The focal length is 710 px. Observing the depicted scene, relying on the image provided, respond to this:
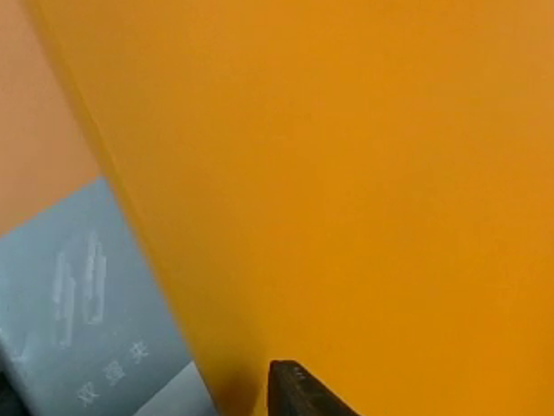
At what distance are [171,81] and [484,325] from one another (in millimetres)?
124

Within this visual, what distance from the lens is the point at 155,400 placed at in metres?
0.12

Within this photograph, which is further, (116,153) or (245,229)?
(245,229)

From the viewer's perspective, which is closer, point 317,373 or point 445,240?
point 317,373

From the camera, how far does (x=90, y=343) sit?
0.11 m

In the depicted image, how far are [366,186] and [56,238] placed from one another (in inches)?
3.49

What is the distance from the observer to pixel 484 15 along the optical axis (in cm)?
21.0

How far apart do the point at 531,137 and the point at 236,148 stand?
113 mm

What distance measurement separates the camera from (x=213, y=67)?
147mm

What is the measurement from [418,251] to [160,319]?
0.294ft

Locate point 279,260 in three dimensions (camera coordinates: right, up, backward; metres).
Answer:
(0.000, -0.012, -0.159)

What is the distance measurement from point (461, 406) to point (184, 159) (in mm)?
117

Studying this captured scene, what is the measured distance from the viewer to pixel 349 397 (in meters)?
0.17

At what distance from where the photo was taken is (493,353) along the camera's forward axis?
0.22 metres

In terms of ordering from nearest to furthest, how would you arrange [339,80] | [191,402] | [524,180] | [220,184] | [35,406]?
[35,406]
[191,402]
[220,184]
[339,80]
[524,180]

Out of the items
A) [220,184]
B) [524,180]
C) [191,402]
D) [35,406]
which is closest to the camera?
[35,406]

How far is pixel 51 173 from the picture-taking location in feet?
0.36

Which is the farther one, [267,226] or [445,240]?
[445,240]

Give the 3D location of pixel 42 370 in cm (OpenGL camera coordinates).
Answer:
(-3.8, -2.6, -10.7)

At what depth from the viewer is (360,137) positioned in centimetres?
17.6

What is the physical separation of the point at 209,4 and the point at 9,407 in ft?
0.29

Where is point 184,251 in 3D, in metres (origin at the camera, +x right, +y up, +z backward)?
(-0.019, -0.009, -0.142)

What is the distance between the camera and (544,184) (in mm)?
231
